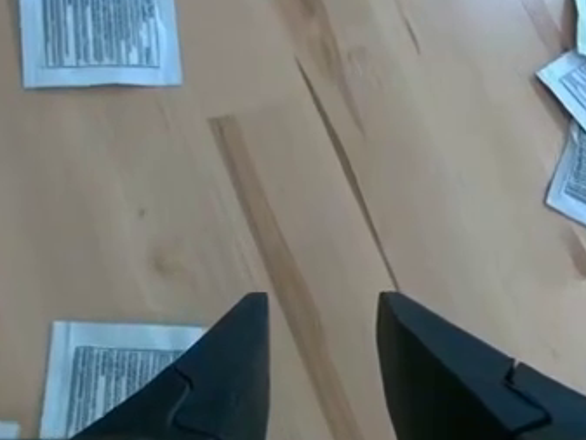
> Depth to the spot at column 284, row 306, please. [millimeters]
200 millimetres
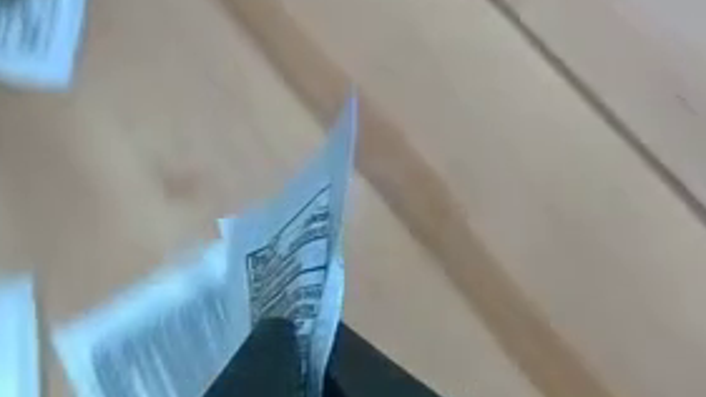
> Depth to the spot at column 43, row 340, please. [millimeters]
184 millimetres
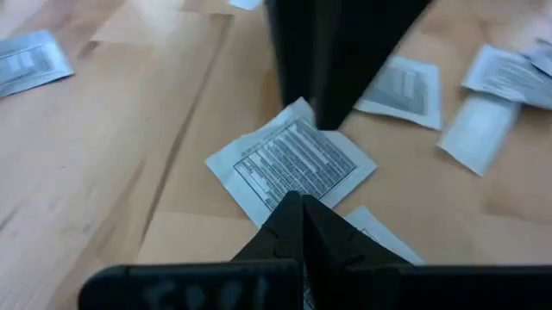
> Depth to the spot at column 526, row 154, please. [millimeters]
127 millimetres
